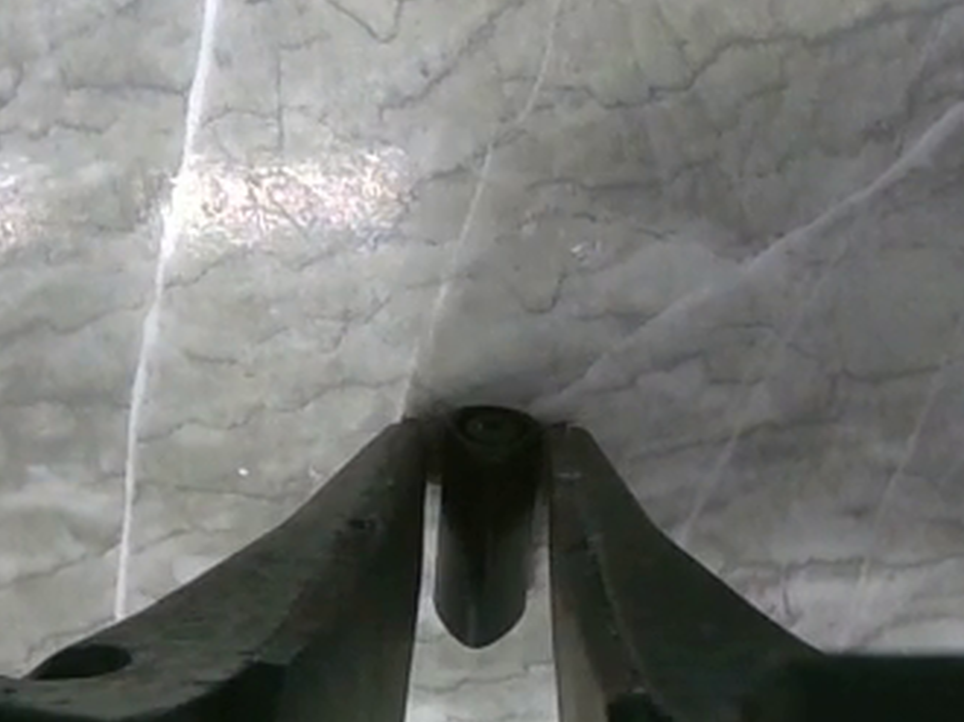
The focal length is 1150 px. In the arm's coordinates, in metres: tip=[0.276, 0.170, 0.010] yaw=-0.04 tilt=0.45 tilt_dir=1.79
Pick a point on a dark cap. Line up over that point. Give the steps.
Dark cap: at (486, 527)
Where the gripper would land: (480, 455)
Offset right in the image ≈ 0.001 m
Offset up in the image ≈ -0.007 m
Image right, in the arm's axes = (cos(yaw), sin(yaw)) = (cos(-0.04), sin(-0.04)) = (0.999, -0.040)
Image up, in the arm's axes = (-sin(yaw), cos(yaw)) = (0.040, 0.999)
Move = offset right * image right + offset up * image up = 0.001 * (0.999, -0.040) + (-0.007) * (0.040, 0.999) = (0.001, -0.007) m
Target = tip + move = (0.276, 0.170) + (0.001, -0.007) = (0.277, 0.163) m
Distance to move = sqrt(0.001^2 + (-0.007)^2) = 0.007 m
Lined up already (within 0.02 m)? 0.007 < 0.02, so yes
